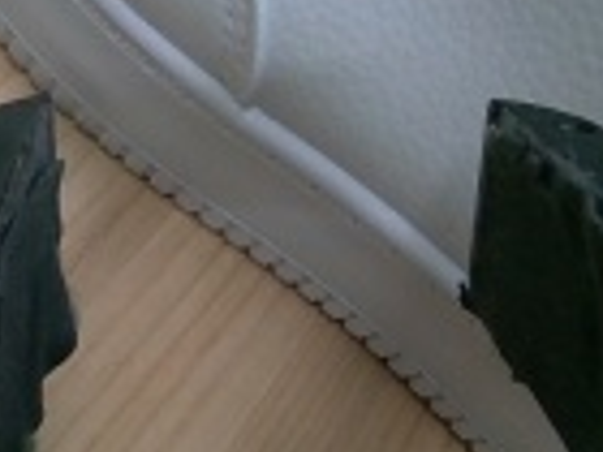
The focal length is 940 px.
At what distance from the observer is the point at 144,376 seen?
145 millimetres

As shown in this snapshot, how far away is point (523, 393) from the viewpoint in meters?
0.136

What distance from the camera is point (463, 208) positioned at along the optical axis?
0.422 ft

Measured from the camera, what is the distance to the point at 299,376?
0.157 meters

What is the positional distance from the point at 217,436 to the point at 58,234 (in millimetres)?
55

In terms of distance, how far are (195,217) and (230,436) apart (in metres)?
0.036

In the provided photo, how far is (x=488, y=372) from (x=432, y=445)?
0.104ft

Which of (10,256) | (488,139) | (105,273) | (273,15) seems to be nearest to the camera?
(10,256)

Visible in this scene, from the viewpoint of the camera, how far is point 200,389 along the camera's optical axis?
0.486 feet

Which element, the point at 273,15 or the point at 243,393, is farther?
the point at 243,393

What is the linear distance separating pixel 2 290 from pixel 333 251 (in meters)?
0.076

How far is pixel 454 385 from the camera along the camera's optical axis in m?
0.156

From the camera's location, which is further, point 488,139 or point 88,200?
point 88,200

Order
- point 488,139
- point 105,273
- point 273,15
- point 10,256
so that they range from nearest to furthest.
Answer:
point 10,256 → point 488,139 → point 273,15 → point 105,273

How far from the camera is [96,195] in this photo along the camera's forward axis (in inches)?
5.91

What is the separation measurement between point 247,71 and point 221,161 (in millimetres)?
19

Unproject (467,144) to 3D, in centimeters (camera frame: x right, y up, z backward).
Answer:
(2.1, 1.1, -12.4)

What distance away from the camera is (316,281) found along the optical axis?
156 mm

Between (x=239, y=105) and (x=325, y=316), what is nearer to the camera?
(x=239, y=105)

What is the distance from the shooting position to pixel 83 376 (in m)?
0.140

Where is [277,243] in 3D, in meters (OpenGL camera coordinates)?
(-0.004, -0.003, -0.152)

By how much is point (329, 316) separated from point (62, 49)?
64mm

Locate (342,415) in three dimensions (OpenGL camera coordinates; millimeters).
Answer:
(6, -31, -159)
